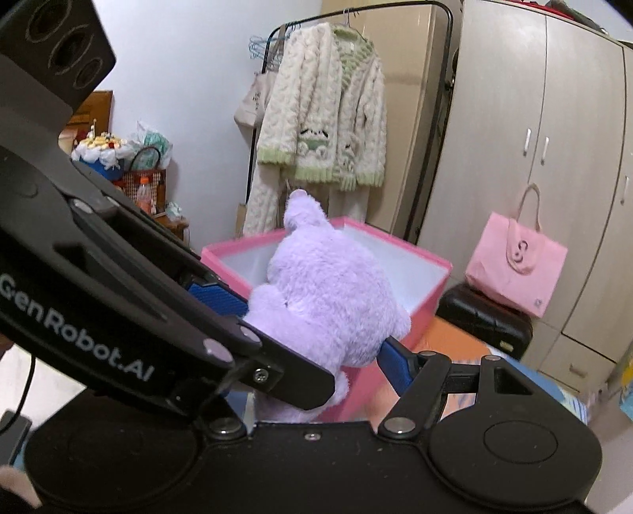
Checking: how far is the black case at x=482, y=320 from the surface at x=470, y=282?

about 5.9 inches

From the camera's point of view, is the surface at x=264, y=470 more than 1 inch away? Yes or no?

yes

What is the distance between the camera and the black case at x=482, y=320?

about 32.0 inches

